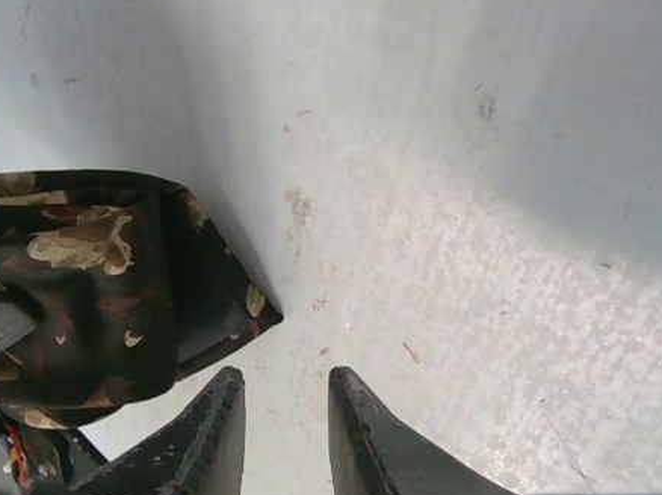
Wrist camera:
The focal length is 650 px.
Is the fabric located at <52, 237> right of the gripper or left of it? Left.
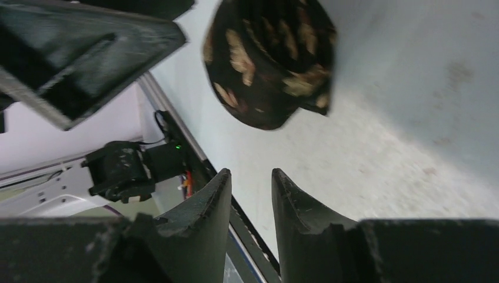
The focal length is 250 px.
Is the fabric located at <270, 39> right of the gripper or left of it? Right.
